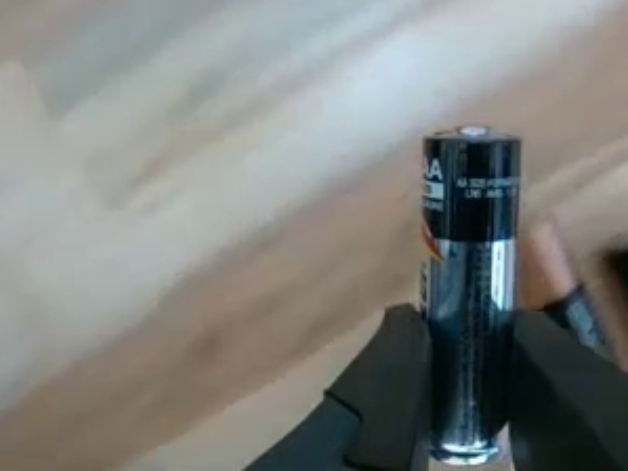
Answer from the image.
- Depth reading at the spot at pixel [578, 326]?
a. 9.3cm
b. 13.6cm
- b
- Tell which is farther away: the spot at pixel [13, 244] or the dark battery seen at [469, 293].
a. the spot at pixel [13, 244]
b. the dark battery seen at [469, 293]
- a
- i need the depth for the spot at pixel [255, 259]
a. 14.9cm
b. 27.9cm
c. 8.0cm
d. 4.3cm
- a
